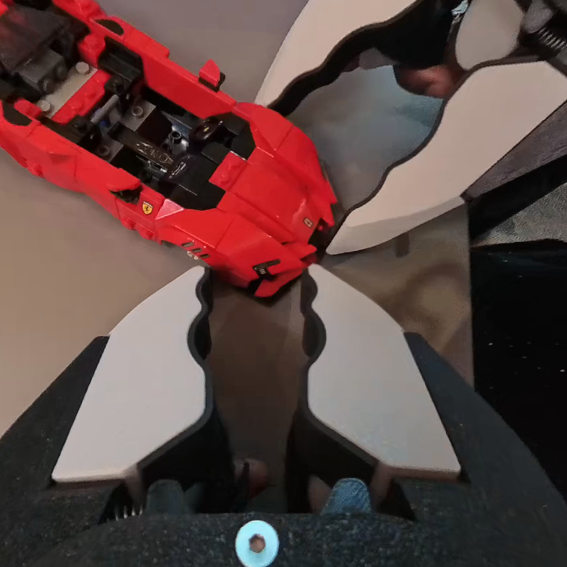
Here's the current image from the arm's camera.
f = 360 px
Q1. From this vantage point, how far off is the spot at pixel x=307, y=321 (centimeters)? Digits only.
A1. 10.4

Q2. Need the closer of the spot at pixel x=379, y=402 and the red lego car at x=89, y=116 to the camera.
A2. spot at pixel x=379, y=402

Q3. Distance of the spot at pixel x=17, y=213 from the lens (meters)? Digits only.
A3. 0.131

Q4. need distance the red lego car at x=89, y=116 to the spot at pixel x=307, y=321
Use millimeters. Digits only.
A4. 111

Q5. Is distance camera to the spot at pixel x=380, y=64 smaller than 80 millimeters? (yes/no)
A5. no

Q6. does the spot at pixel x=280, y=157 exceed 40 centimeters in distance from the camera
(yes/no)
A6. no

